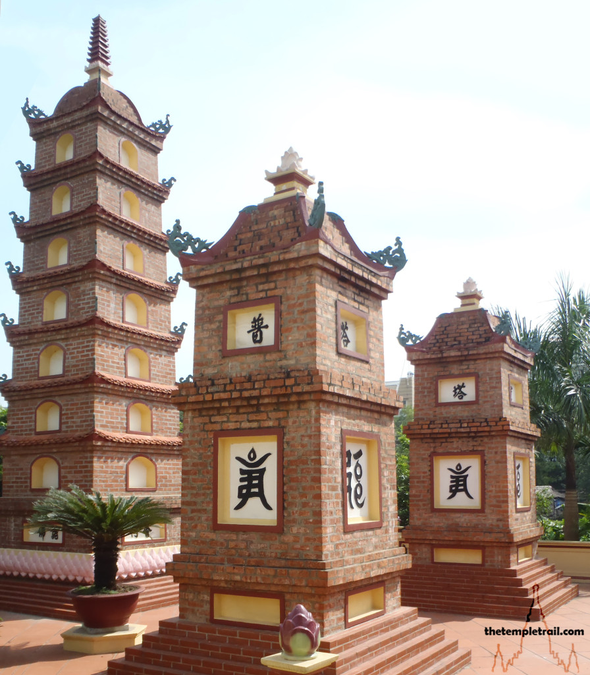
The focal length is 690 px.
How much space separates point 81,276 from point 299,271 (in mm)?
8678

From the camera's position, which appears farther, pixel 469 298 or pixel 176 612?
pixel 469 298

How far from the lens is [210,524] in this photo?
27.8 ft

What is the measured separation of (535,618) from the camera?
1275 centimetres

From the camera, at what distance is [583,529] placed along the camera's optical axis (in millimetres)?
20891

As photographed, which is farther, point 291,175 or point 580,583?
point 580,583

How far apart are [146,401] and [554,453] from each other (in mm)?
12739

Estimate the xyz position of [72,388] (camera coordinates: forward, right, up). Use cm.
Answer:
(1504, -487, -112)

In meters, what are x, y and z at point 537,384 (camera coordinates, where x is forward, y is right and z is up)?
(19.28, 6.81, -1.32)

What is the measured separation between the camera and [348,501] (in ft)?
27.6

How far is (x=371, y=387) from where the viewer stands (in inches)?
357

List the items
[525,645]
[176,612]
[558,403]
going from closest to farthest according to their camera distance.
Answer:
[525,645]
[176,612]
[558,403]

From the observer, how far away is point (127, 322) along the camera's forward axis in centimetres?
1628

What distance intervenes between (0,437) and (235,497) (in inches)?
387

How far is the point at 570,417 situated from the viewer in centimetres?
1869

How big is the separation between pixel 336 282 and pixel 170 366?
932 centimetres

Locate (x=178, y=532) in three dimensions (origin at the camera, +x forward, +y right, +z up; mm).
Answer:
(16078, -2737, -4557)

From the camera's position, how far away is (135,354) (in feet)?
53.9

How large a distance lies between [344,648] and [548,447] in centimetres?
1430

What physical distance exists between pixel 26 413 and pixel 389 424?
32.1 feet

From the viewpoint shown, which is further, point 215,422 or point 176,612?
point 176,612

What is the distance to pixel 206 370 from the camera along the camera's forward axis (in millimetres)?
8930

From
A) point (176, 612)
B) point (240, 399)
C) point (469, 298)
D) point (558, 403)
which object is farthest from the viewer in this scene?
point (558, 403)
